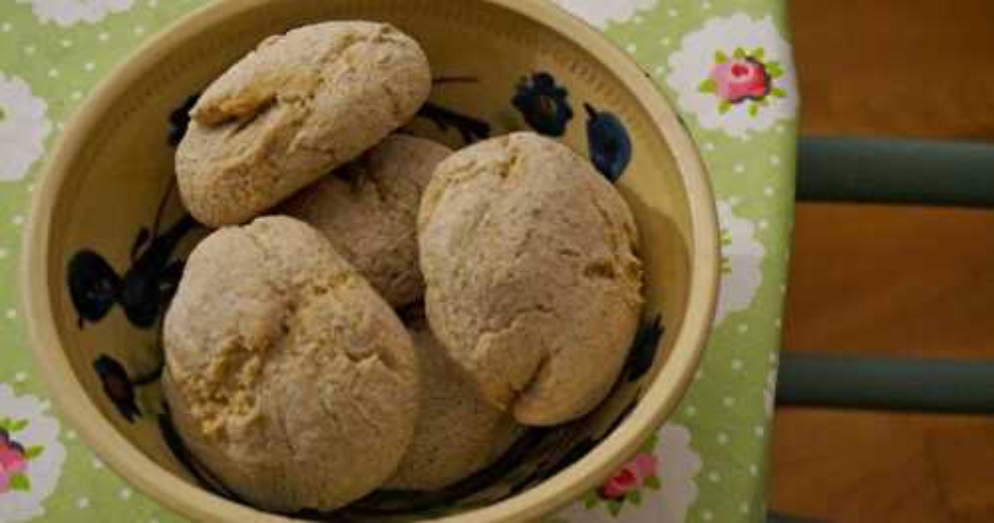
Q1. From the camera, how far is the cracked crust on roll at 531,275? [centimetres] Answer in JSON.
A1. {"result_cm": 60.1}

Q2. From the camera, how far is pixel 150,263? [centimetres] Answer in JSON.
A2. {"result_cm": 66.3}

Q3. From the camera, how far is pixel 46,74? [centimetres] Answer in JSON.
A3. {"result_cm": 74.1}

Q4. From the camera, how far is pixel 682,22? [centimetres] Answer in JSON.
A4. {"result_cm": 75.6}

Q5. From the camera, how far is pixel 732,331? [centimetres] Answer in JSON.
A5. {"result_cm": 68.3}

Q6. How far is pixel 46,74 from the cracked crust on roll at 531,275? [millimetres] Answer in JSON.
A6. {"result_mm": 256}

